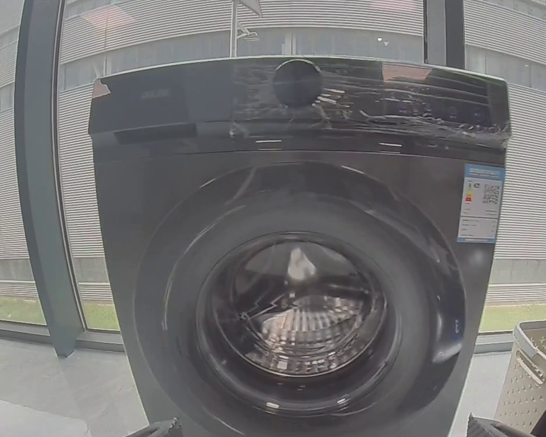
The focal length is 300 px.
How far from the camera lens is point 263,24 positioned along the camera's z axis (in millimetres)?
961

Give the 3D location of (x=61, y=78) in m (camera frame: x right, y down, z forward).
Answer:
(-0.851, -0.581, 1.075)

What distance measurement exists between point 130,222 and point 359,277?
0.331 meters

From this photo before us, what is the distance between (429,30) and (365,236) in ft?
3.055

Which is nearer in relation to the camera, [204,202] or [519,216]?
[204,202]

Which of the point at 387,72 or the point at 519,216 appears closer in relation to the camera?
the point at 387,72

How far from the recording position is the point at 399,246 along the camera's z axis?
1.139 ft

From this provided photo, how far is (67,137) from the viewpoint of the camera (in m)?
1.108

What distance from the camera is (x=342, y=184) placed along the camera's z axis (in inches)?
13.42

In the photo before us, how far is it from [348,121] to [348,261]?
183mm

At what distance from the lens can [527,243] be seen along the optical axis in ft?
3.136

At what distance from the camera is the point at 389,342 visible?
1.294ft

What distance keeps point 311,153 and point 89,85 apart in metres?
1.119

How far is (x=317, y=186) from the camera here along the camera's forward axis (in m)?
0.347

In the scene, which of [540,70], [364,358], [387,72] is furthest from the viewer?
[540,70]

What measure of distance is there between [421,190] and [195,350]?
384mm

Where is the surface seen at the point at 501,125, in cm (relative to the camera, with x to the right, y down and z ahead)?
(29.3, -13.5, 33.0)

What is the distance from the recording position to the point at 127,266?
42.8cm

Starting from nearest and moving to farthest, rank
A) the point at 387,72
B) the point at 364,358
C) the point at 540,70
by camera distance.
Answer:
the point at 387,72
the point at 364,358
the point at 540,70

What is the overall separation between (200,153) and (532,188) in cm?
120.5

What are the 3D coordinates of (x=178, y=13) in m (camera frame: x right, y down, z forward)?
(-0.346, -0.729, 0.984)

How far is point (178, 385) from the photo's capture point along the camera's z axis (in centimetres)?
41.3

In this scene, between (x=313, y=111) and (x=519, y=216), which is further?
(x=519, y=216)
